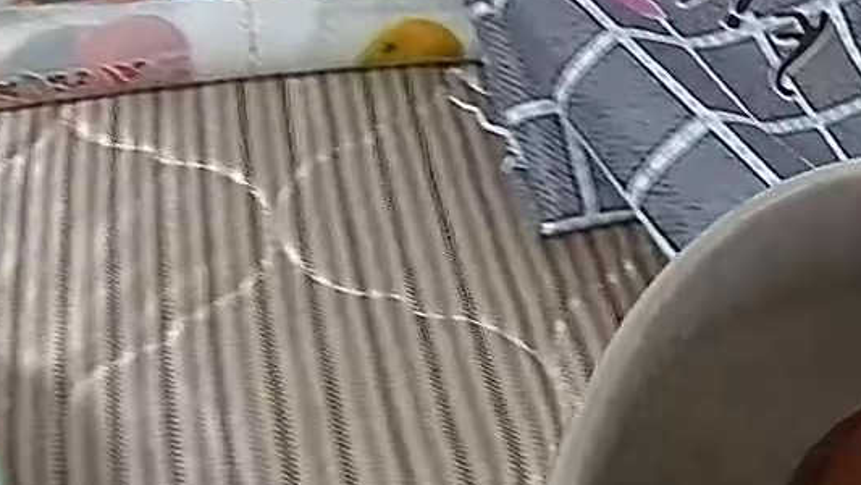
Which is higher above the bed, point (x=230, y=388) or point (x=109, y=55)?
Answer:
point (x=109, y=55)
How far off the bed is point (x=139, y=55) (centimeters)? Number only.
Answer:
2.1
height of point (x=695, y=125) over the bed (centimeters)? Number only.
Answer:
6.2
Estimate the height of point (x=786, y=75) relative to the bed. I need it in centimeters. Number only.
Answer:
4.0
